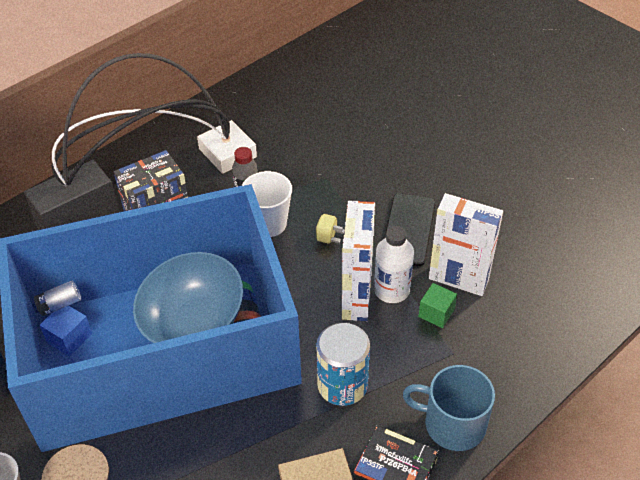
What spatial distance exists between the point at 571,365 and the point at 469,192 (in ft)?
1.244

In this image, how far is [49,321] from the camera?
1.342 metres

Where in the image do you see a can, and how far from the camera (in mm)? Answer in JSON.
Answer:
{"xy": [343, 363], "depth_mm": 1215}

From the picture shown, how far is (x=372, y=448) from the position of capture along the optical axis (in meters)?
1.219

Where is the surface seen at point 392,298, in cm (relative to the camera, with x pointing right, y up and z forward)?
(11.4, -9.2, 140.9)

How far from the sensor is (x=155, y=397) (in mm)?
1237

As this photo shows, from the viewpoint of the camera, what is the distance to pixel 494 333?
54.27 inches

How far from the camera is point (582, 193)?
1.572 meters

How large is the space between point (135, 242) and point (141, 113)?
209 millimetres

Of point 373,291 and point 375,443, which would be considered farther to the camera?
point 373,291

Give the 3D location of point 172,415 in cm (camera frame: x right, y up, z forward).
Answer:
(-21.2, -25.2, 128.3)

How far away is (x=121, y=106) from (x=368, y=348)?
714 mm

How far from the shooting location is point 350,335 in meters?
1.245

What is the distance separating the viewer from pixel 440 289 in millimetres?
1381

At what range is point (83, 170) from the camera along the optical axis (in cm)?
148.5

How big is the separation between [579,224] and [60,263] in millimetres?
855

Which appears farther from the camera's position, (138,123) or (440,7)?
(440,7)

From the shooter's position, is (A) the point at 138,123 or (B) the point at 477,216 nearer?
(B) the point at 477,216

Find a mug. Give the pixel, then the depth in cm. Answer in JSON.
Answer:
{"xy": [458, 401], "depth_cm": 129.6}
